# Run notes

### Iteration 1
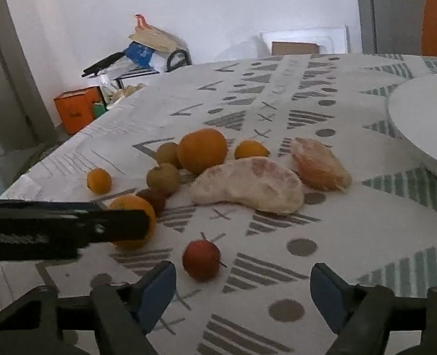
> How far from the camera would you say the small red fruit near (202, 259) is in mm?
183
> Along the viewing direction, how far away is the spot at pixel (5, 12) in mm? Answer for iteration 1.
1919
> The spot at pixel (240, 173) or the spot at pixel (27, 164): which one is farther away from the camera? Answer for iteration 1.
spot at pixel (27, 164)

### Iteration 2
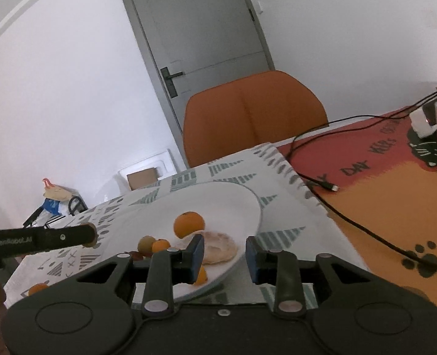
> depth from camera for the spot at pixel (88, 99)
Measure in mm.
1457
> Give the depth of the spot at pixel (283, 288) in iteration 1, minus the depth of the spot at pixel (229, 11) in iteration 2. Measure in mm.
-1167
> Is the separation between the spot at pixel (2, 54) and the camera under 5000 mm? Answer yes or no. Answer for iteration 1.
Yes
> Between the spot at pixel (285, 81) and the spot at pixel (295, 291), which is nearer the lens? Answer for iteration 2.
spot at pixel (295, 291)
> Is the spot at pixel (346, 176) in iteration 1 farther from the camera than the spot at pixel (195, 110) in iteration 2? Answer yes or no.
No
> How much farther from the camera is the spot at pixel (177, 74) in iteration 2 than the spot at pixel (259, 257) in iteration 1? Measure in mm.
1237
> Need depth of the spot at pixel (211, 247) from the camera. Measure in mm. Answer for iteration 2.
222
